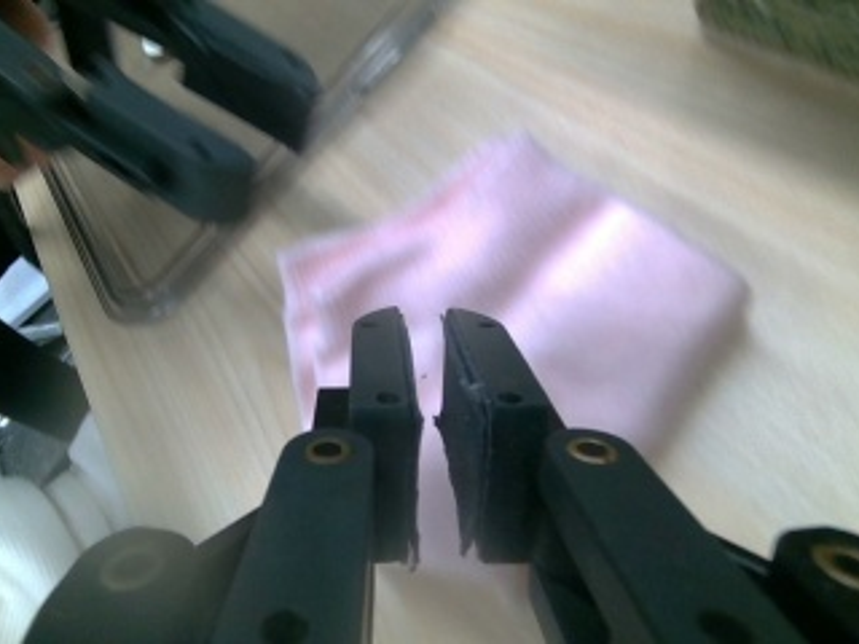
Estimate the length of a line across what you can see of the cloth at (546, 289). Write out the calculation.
Actual size ≈ 13.3 cm
Edge pixels: (282, 270), (742, 303)
Size in pixels = √((742 − 282)² + (303 − 270)²) = 461 px
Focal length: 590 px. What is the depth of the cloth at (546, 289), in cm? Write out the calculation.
Distance from the camera = focal length × actual size ÷ size in pixels = 590 × 13.3 ÷ 461 = 17.0 cm
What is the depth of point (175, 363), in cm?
21.2
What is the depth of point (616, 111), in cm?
16.1
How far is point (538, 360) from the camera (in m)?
0.14
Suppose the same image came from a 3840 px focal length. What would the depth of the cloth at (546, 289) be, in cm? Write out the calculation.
Distance from the camera = focal length × actual size ÷ size in pixels = 3840 × 13.3 ÷ 461 = 110.8 cm
